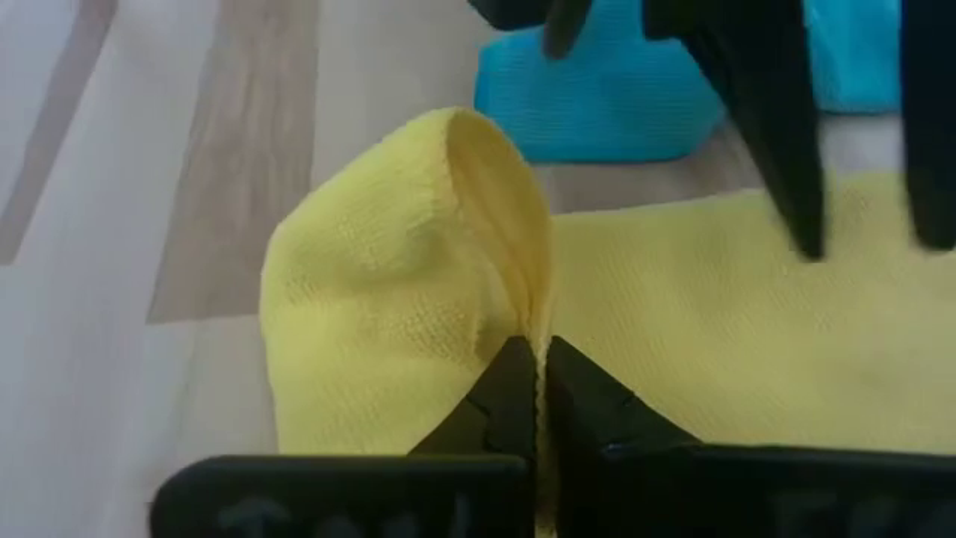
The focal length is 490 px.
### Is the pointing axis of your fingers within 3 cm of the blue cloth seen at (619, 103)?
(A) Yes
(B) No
(B) No

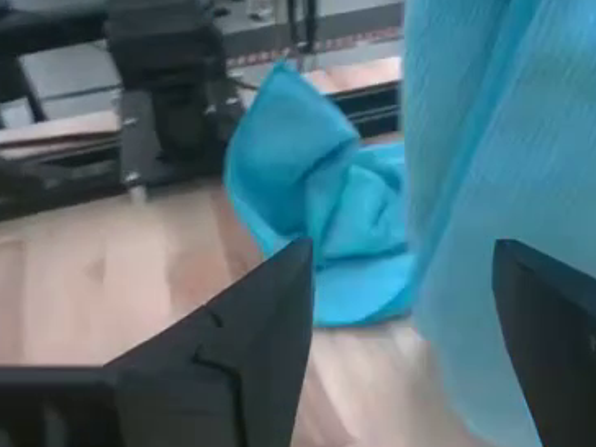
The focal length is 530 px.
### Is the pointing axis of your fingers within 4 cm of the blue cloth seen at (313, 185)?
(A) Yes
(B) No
(B) No

